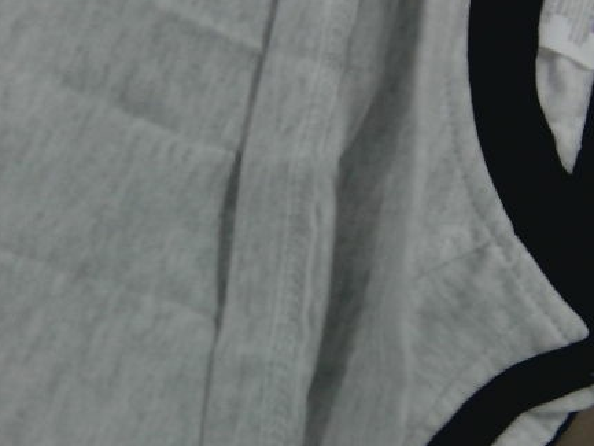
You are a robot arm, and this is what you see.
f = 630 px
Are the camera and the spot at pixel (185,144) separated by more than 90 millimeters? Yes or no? Yes.
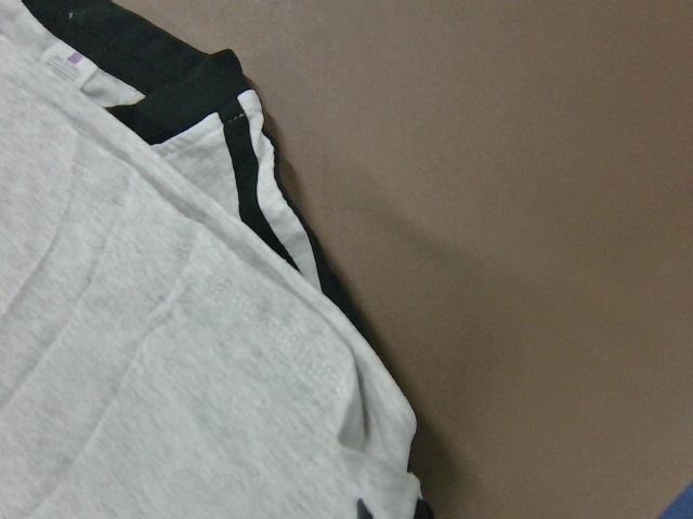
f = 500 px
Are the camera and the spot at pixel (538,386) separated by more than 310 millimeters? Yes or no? No.
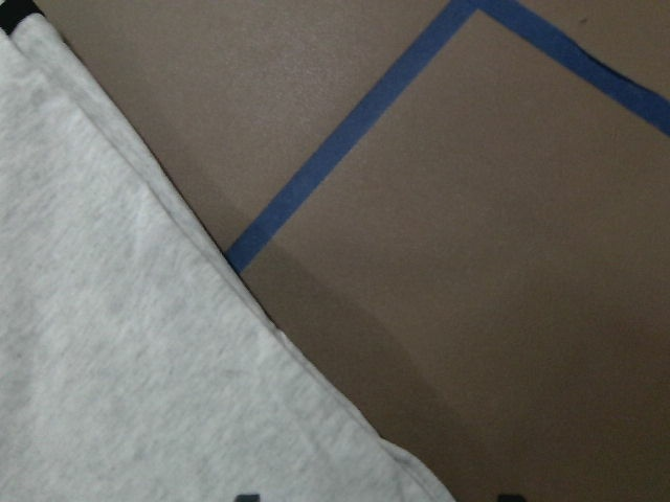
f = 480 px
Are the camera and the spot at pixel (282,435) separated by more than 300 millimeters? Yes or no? No.
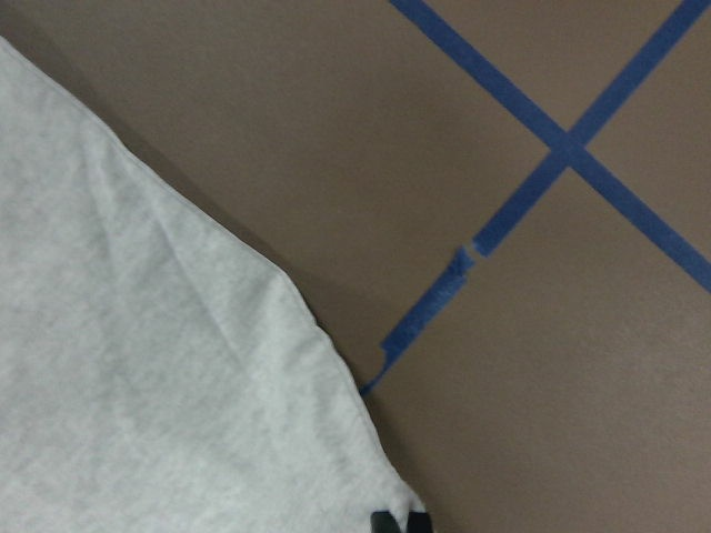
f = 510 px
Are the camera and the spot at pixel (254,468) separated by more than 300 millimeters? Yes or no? No.
